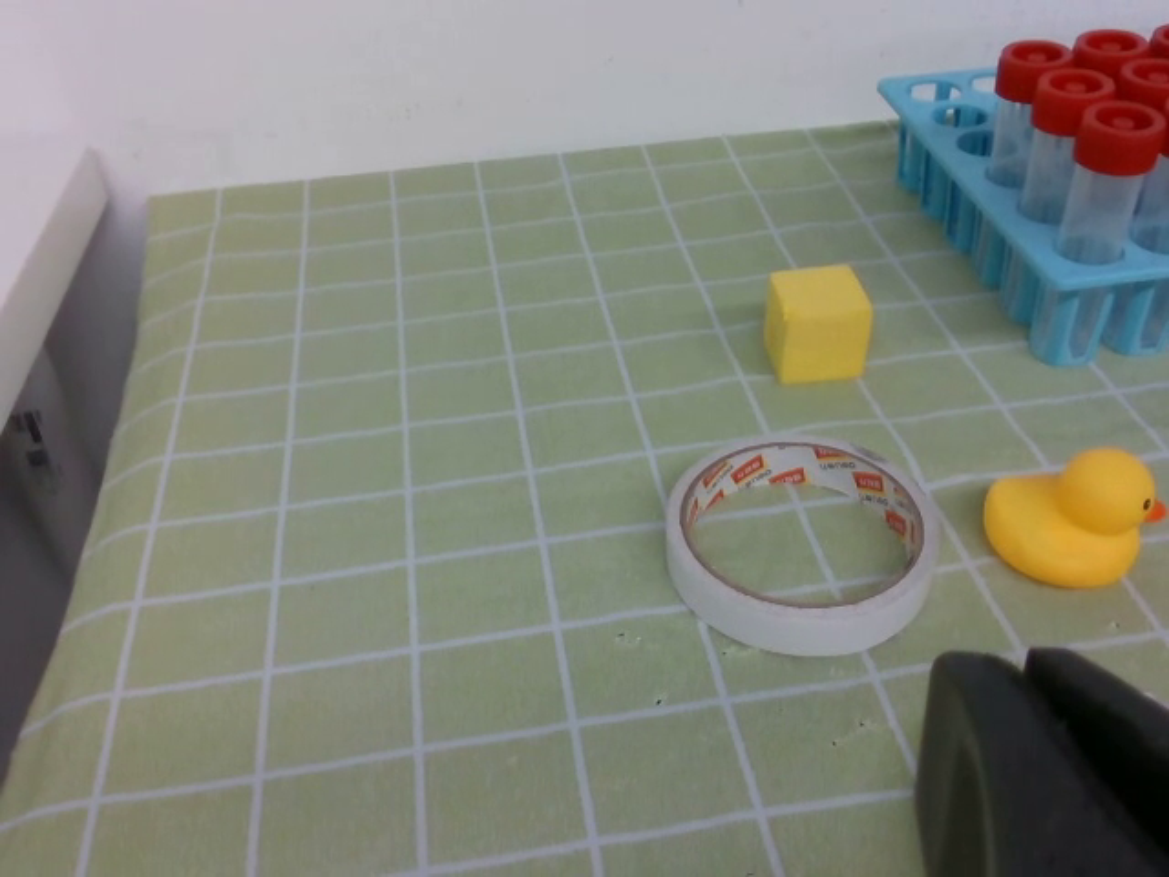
A horizontal scan of the image sees the cap at 1029,59 before the tape roll. At which edge, left or right, does the scan finish? Format: JSON
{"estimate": "left"}
If the cap at 1029,59 were pulled directly toward the tape roll, would it move to the right or left in the image? Format: JSON
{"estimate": "left"}
After spinning the image a full circle, would the blue tube rack at 1073,306 lie left or right of centre? Format: JSON
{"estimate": "right"}
